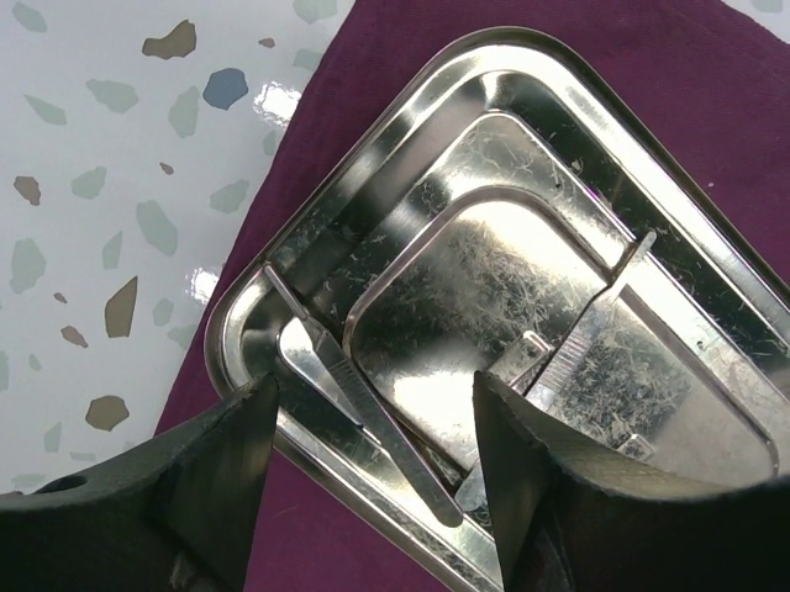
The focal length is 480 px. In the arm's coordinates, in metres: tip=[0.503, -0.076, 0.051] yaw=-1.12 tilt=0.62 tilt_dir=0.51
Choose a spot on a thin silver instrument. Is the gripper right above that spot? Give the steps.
Thin silver instrument: at (363, 397)
Spot straight below the gripper: (383, 348)
Error right in the picture ≈ -0.007 m
Error up in the picture ≈ -0.020 m
Picture right, in the arm's axes = (cos(yaw), sin(yaw)) = (cos(-1.12), sin(-1.12)) = (0.436, -0.900)
Picture up, in the arm's axes = (-sin(yaw), cos(yaw)) = (0.900, 0.436)
Move = error right · picture right + error up · picture up = -0.007 · (0.436, -0.900) + (-0.020) · (0.900, 0.436) = (-0.021, -0.002) m
Target = tip + move = (0.503, -0.076) + (-0.021, -0.002) = (0.482, -0.078) m
Length of the move = √((-0.021)² + (-0.002)²) = 0.021 m
Lined up (within 0.02 m)? 0.021 ≥ 0.02, so no
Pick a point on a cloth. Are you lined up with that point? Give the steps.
Cloth: at (700, 73)
Spot straight below the gripper: (383, 348)
Error right in the picture ≈ 0.103 m
Error up in the picture ≈ 0.095 m
Picture right, in the arm's axes = (cos(yaw), sin(yaw)) = (cos(-1.12), sin(-1.12)) = (0.436, -0.900)
Picture up, in the arm's axes = (-sin(yaw), cos(yaw)) = (0.900, 0.436)
Move = error right · picture right + error up · picture up = 0.103 · (0.436, -0.900) + 0.095 · (0.900, 0.436) = (0.130, -0.051) m
Target = tip + move = (0.503, -0.076) + (0.130, -0.051) = (0.633, -0.127) m
Length of the move = √(0.130² + (-0.051)²) = 0.140 m
Lined up (within 0.02 m)? 0.140 ≥ 0.02, so no
